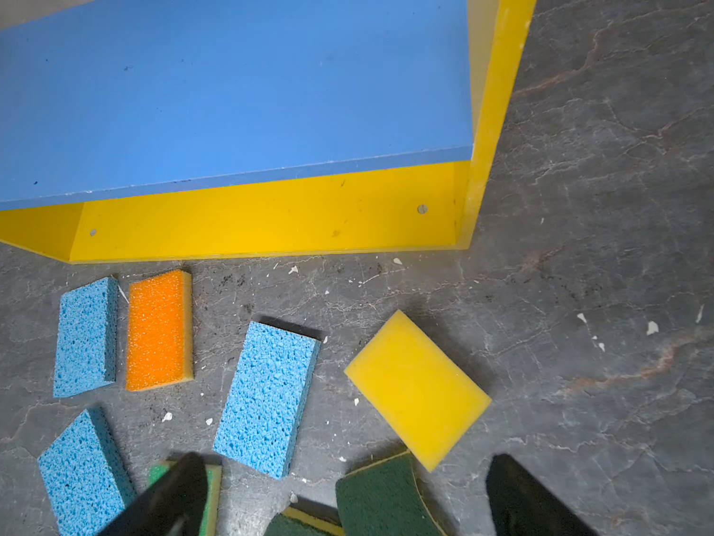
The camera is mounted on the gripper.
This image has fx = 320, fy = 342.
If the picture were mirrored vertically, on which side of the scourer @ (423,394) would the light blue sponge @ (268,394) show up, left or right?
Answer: left
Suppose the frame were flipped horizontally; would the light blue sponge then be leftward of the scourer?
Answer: no
